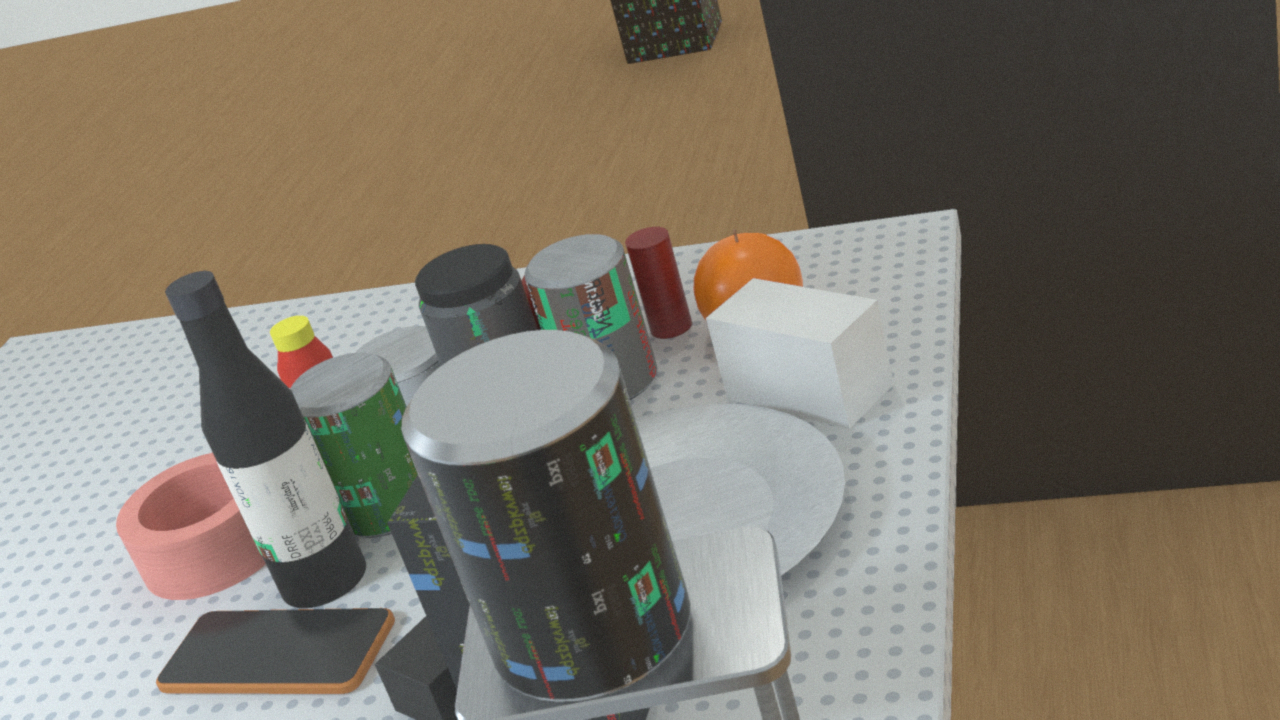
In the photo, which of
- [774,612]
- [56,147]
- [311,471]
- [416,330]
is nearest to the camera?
[774,612]

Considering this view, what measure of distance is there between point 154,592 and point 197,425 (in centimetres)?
22.9

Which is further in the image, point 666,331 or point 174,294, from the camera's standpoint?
point 666,331

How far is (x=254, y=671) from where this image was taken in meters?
0.942

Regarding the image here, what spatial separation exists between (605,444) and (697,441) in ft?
1.826

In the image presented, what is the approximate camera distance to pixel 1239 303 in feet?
6.378

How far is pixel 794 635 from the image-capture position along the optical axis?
860 mm

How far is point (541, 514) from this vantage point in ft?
1.568

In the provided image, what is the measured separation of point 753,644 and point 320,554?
518mm

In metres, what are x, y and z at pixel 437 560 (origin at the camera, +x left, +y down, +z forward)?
(0.102, 0.101, 0.767)

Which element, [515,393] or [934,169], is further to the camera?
[934,169]

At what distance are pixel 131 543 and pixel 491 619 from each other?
23.49 inches

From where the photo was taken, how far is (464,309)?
110.4cm

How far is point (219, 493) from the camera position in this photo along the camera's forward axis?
3.635 ft

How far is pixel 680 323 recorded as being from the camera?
46.38 inches

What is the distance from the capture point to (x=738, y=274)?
110.4 cm

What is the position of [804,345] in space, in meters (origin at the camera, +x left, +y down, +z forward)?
(-0.108, -0.010, 1.002)
